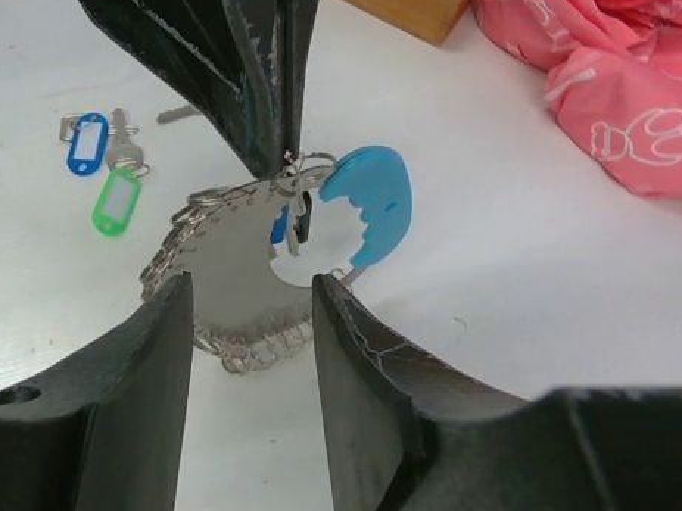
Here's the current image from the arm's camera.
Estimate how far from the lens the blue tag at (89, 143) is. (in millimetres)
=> Around 390 mm.
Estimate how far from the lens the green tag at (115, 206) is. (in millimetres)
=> Around 367 mm.
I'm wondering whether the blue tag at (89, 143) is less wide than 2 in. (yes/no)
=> Yes.
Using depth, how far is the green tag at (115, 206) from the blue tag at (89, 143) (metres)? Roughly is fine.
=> Around 0.06 m.
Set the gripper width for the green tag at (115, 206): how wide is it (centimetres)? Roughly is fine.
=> Around 2 cm.
